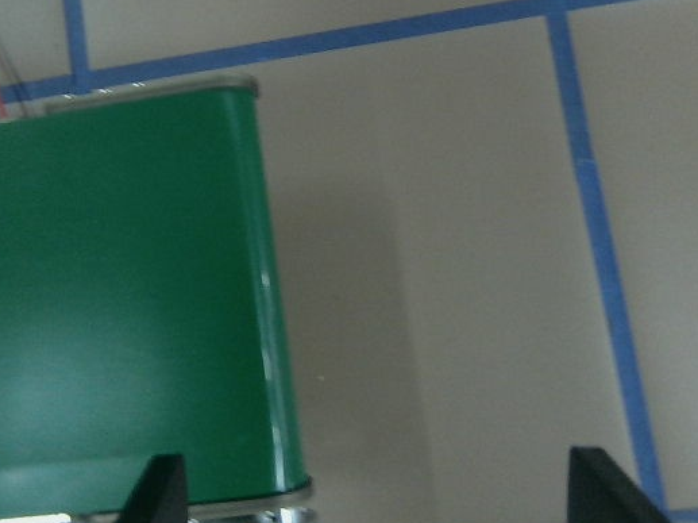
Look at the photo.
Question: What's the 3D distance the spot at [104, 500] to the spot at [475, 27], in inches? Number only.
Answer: 10.3

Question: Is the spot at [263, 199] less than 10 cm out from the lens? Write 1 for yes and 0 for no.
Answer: 0

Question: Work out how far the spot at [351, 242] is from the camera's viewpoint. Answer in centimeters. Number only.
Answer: 30.0

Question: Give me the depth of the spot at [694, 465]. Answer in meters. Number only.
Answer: 0.285

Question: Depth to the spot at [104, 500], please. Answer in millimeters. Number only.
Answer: 235

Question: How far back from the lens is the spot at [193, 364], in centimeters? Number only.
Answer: 23.4

